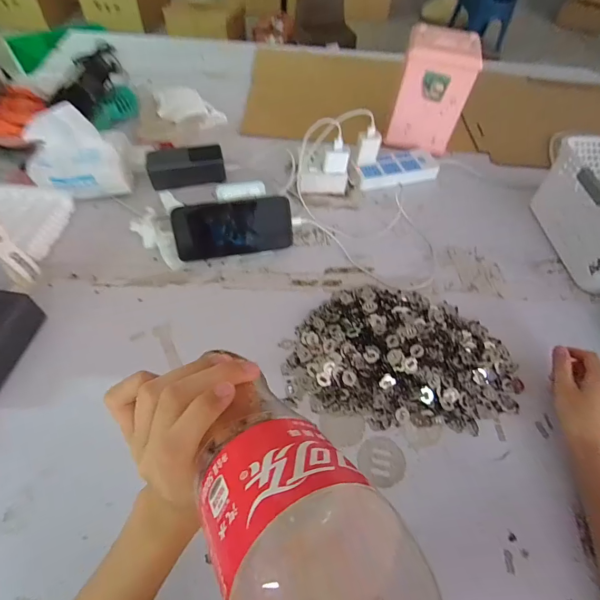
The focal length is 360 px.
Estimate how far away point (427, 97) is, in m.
0.669
